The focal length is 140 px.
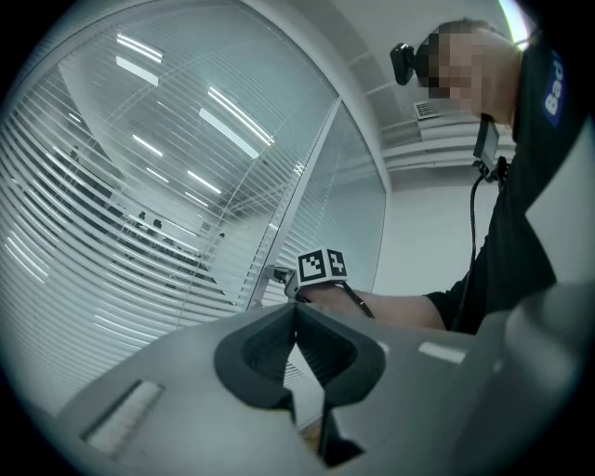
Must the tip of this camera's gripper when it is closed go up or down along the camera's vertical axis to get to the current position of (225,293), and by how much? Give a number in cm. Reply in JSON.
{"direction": "down", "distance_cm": 9.2}

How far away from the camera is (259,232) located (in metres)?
0.39

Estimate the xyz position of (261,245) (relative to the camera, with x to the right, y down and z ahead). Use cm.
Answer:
(-10.3, 2.6, 39.8)

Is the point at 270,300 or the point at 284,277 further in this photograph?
the point at 270,300

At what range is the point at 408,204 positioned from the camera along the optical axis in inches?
45.11

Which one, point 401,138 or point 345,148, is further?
point 401,138

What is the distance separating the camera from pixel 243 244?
0.36 metres

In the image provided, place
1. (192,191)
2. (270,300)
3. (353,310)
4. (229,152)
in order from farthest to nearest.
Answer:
(270,300) > (229,152) > (192,191) > (353,310)

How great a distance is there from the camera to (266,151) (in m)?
0.39

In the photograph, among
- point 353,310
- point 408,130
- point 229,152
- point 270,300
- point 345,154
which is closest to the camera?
point 353,310

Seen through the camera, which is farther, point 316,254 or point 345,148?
point 345,148

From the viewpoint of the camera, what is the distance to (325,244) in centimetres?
58.1

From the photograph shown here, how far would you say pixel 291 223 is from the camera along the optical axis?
0.44 m

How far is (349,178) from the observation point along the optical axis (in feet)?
2.33

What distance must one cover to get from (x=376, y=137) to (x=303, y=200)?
1.23 m

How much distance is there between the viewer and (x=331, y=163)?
600 mm

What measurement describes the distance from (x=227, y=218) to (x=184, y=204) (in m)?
0.11

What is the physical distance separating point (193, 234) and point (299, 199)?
32.6 centimetres

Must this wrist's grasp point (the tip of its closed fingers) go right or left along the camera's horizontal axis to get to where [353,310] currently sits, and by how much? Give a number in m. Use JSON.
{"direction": "right", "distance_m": 0.091}

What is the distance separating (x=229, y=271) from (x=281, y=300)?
7.53 inches

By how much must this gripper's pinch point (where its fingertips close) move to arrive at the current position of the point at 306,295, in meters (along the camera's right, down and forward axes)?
(0.009, 0.059, 0.149)

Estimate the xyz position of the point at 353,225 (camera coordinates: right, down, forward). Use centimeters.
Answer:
(31.2, -6.4, 74.5)

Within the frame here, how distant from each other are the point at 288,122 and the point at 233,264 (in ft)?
1.72

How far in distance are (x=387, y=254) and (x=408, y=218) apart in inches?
16.41

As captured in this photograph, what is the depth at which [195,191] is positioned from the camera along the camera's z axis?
0.897ft

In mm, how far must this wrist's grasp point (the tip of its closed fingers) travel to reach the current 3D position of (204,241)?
293

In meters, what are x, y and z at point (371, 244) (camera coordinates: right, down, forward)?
(0.528, 0.057, 0.933)
